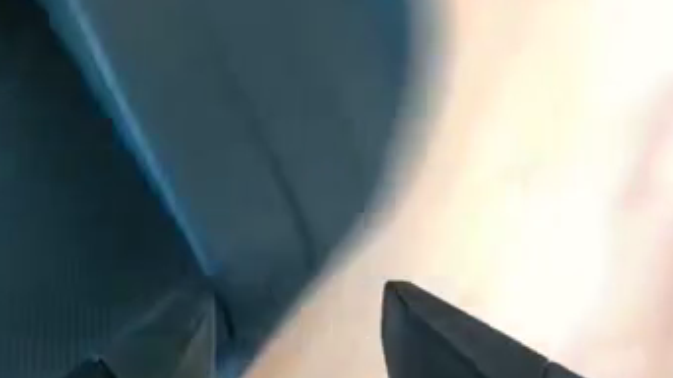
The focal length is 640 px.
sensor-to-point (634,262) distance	255 mm
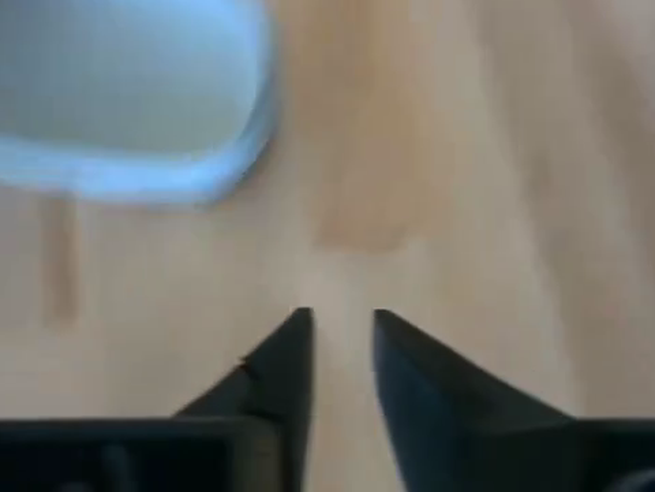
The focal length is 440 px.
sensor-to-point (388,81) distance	183 mm
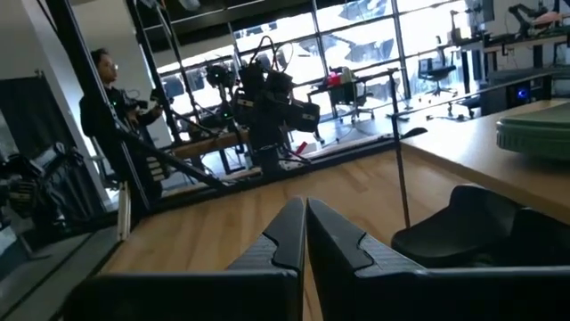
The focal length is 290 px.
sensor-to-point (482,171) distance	226 mm
